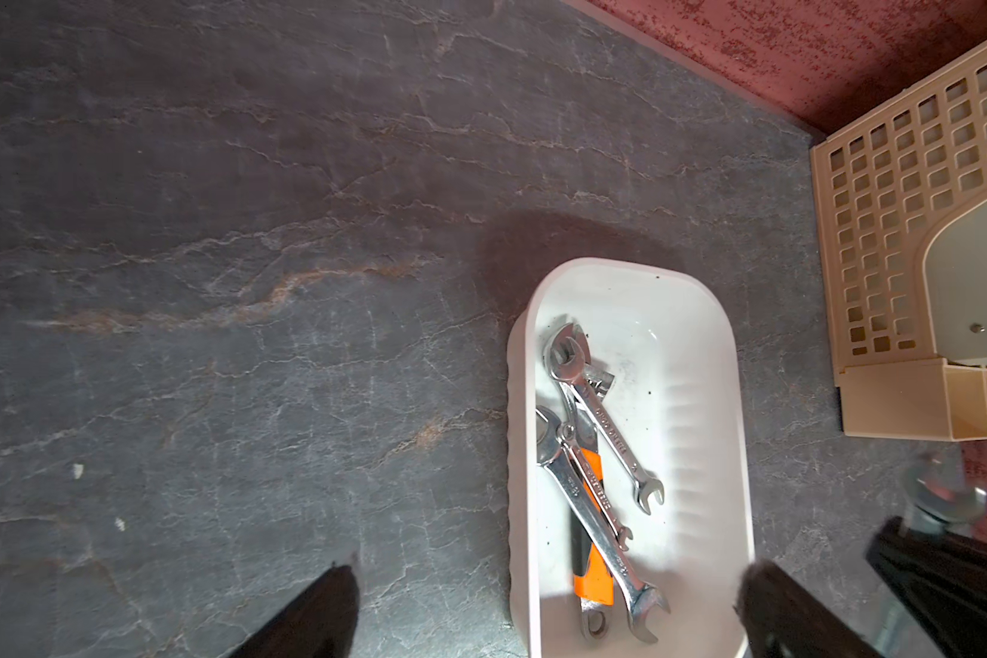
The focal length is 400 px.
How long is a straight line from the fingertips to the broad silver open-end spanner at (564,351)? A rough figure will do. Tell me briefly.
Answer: Looks like 8 inches.
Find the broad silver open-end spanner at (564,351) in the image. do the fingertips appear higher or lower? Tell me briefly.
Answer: In the image, the fingertips appear lower than the broad silver open-end spanner at (564,351).
